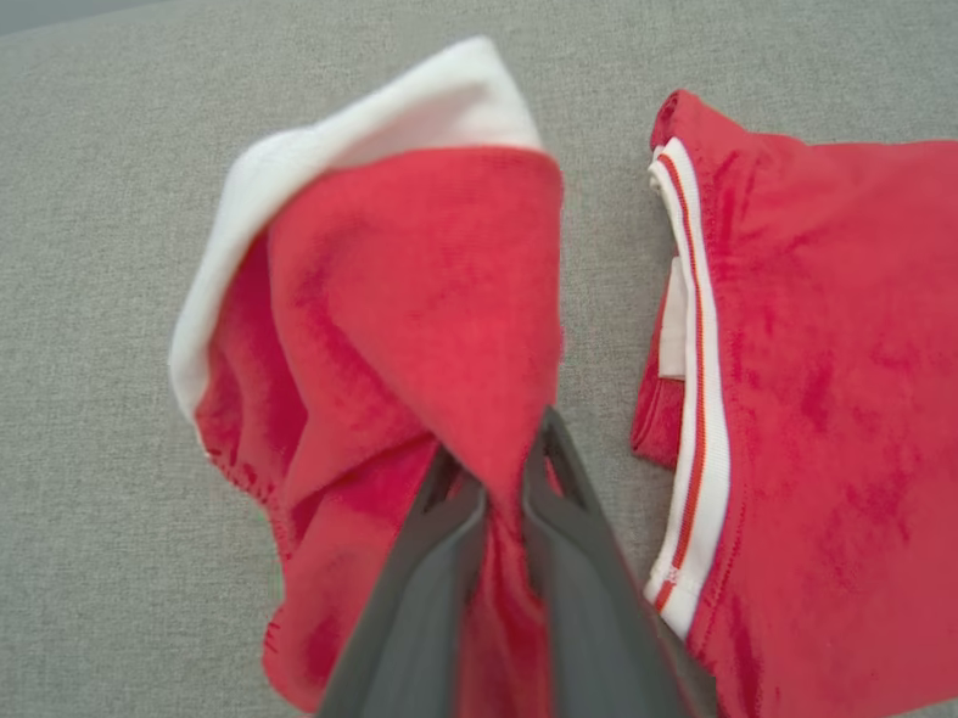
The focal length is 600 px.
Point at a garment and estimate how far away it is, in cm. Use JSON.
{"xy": [950, 409], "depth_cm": 19.4}
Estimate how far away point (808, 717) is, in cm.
18.4
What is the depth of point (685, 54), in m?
0.286
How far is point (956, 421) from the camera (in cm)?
19.4
